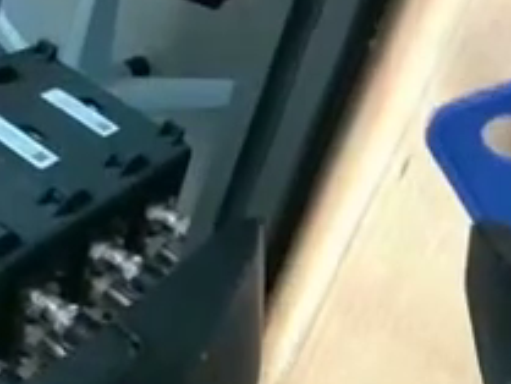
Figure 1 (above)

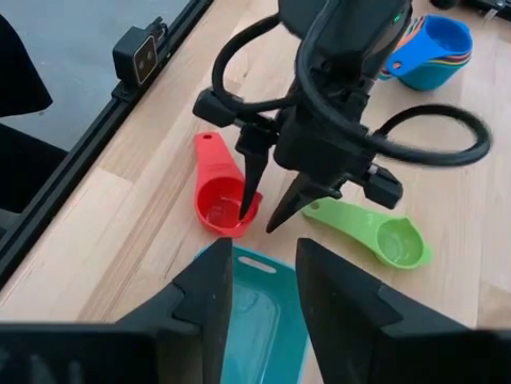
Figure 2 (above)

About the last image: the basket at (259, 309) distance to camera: 32.0 cm
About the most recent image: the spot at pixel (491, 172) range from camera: 46.6 cm
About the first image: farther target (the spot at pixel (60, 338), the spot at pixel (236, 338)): the spot at pixel (60, 338)
